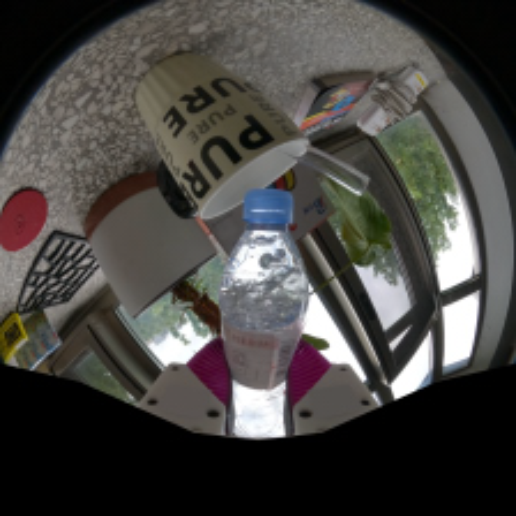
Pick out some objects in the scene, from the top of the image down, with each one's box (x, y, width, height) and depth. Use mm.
beige paper cup: [136, 53, 173, 166], 84 mm
clear plastic tube: [297, 145, 72, 51], 92 mm

